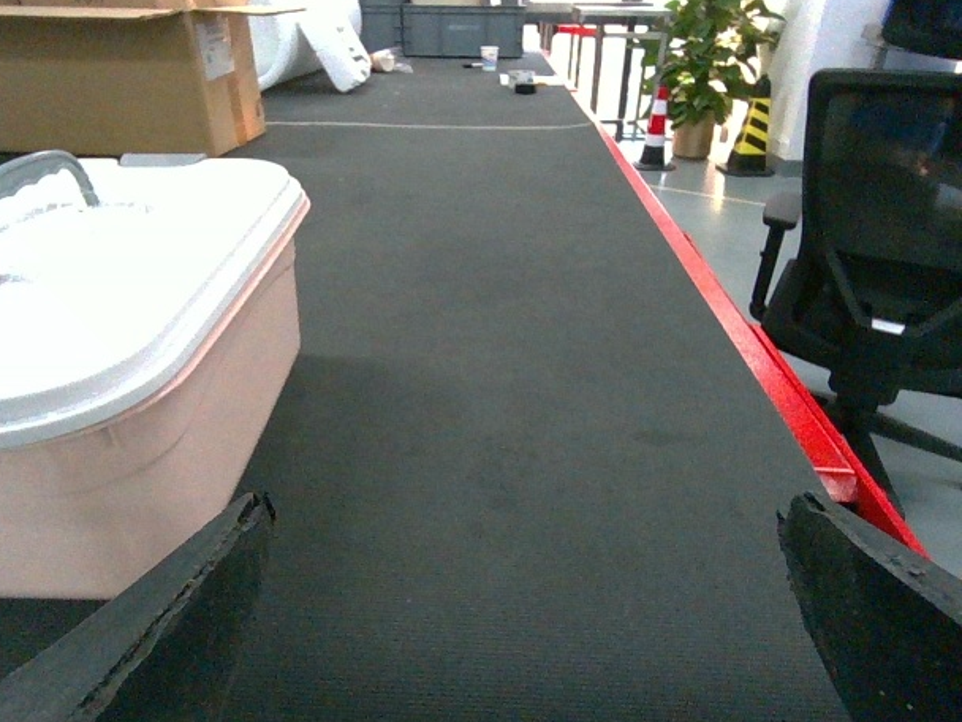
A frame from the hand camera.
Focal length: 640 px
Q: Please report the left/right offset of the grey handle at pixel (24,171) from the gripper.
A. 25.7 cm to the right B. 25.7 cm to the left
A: B
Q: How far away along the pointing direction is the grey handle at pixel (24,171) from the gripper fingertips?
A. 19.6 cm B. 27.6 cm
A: B
